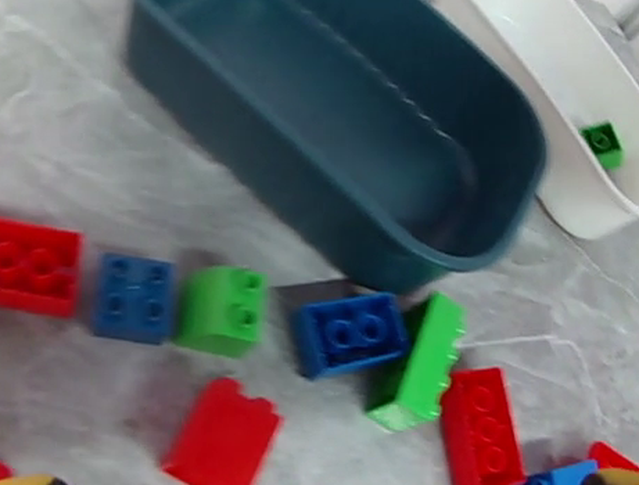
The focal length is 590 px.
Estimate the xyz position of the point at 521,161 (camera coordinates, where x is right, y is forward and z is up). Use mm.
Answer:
(121, 332, 48)

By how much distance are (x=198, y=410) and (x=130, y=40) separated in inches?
7.30

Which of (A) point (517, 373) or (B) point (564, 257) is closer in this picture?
(A) point (517, 373)

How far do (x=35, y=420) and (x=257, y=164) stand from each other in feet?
0.505

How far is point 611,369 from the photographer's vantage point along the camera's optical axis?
14.31 inches

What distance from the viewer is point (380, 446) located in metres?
0.269

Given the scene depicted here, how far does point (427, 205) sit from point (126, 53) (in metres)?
0.195

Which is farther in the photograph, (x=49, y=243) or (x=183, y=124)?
(x=183, y=124)

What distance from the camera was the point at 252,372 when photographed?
0.260m

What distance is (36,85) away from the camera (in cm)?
27.3

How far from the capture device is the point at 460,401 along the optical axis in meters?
0.274

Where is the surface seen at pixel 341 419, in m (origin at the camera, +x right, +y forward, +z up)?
(0.010, 0.267, -0.083)

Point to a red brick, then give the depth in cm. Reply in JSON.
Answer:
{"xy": [223, 439], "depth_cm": 20.9}

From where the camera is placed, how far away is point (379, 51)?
14.48 inches

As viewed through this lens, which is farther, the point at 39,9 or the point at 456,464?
the point at 39,9

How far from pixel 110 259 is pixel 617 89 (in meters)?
0.435

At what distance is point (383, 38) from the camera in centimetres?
36.1

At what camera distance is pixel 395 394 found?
0.253 m
